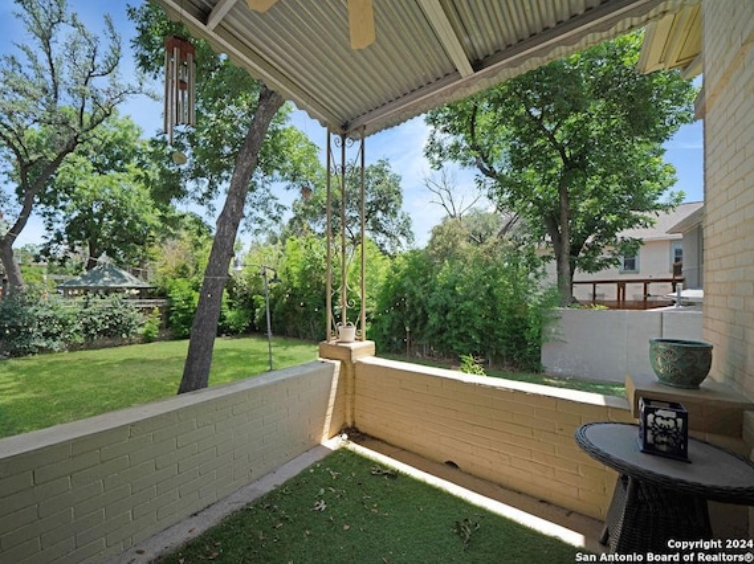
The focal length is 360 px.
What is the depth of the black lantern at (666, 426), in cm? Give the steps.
Edges: (664, 400), (664, 457)
Real size ~ 22.1 cm
Size in pixels = 457 - 400 = 57 px
Depth = focal length * real size / size in pixels = 360 * 22.1 / 57 = 139.6 cm
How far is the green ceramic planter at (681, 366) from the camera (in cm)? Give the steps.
Edges: (649, 357), (712, 357)
Real size ~ 30.2 cm
Size in pixels = 712 - 649 = 63 px
Depth = focal length * real size / size in pixels = 360 * 30.2 / 63 = 172.6 cm
